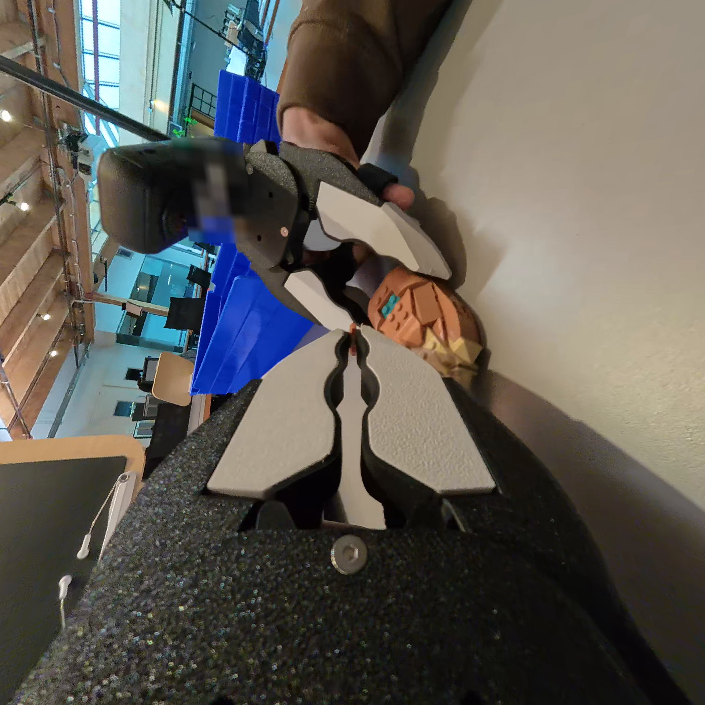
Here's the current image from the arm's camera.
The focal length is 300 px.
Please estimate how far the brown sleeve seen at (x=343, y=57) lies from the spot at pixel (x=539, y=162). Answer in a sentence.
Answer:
The spot at pixel (x=539, y=162) lies at a distance from the brown sleeve seen at (x=343, y=57) of about 16.5 centimeters.
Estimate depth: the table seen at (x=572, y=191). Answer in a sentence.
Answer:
The table seen at (x=572, y=191) lies at roughly 13.2 centimeters from the camera.
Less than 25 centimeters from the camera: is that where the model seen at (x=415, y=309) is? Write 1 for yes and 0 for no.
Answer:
1
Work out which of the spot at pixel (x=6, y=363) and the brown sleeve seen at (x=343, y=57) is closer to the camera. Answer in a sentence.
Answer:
In this photo, of the spot at pixel (x=6, y=363) and the brown sleeve seen at (x=343, y=57), the one closer to the camera is the brown sleeve seen at (x=343, y=57).
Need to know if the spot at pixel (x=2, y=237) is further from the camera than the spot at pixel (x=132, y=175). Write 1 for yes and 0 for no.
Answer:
1
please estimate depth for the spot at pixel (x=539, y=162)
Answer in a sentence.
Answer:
The z-distance from the camera to the spot at pixel (x=539, y=162) is 14.8 centimeters.
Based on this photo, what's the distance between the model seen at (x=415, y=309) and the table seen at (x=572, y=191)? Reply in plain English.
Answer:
Straight-line distance, the model seen at (x=415, y=309) to the table seen at (x=572, y=191): 8.5 centimeters.
